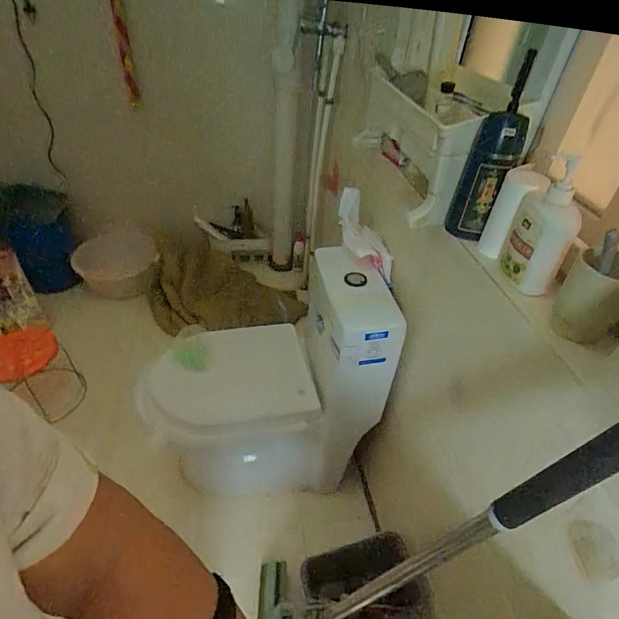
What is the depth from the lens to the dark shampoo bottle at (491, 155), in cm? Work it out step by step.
Edges: (536, 49), (462, 238)
Real span parallel to the image plane ≈ 33.6 cm
Span in pixels = sqrt((536 - 462)^2 + (238 - 49)^2) = 203 px
Focal length ≈ 400 px
Distance from the camera = focal length * real span / span in pixels = 400 * 33.6 / 203 = 66.2 cm
